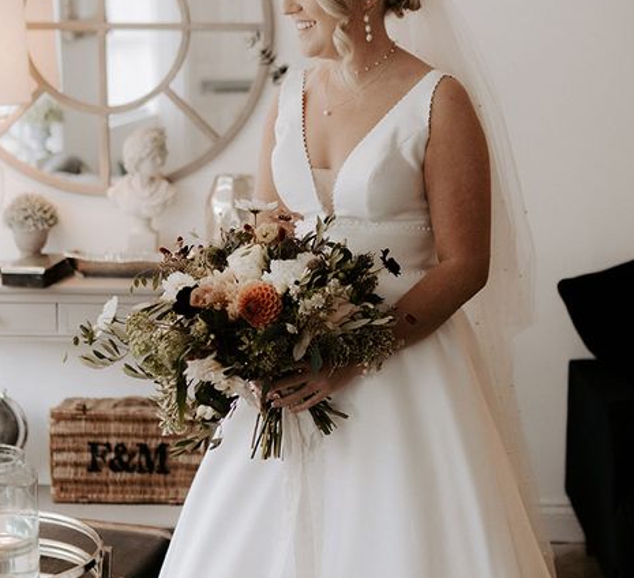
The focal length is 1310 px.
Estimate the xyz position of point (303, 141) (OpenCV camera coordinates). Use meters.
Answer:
(-0.03, -0.28, 2.45)

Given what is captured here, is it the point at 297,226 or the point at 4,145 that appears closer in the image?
the point at 297,226

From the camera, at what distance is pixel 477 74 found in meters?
2.56

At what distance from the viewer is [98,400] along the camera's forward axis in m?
4.24

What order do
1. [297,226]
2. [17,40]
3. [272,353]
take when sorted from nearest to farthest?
[272,353] → [297,226] → [17,40]

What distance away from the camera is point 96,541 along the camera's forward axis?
106 inches

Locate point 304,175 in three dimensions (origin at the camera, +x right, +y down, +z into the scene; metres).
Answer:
(-0.02, -0.21, 2.42)

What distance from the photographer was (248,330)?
6.61 feet

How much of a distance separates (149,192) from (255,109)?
1.42 feet

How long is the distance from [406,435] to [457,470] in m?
0.10

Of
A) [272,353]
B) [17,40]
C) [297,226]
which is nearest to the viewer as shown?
[272,353]

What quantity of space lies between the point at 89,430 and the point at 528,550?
6.81 ft

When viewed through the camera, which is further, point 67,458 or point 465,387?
point 67,458

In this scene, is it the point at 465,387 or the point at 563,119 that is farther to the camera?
the point at 563,119

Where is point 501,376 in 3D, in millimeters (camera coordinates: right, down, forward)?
(365, 174, 2596)

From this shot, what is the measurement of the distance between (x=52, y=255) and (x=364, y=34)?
6.79 ft

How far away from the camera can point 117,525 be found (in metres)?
2.96

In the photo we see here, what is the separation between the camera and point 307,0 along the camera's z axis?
88.9 inches

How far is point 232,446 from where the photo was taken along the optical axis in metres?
2.32

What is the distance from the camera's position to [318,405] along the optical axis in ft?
7.28

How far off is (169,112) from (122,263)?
0.54 metres

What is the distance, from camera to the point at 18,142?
4.24 metres

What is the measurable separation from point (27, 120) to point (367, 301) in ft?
7.87
